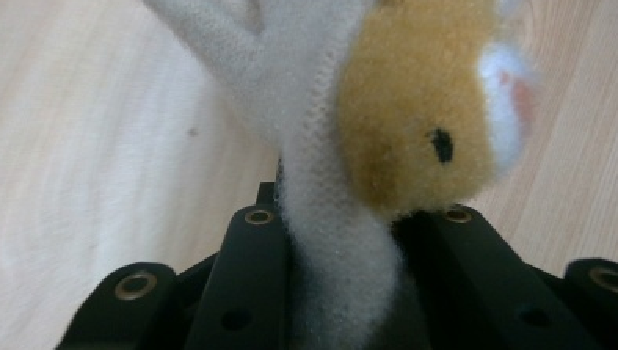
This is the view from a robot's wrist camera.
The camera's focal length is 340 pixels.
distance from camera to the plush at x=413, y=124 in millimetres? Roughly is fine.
The camera is 65 millimeters from the plush at x=413, y=124.
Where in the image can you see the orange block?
I can't answer that: there isn't an orange block in the photo.
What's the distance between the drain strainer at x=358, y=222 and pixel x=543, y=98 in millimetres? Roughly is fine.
I'd need a view that shows the drain strainer, and this one doesn't.
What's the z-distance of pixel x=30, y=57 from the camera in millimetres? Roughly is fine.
144 millimeters from the camera.
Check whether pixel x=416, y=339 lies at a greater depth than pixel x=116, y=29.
nope
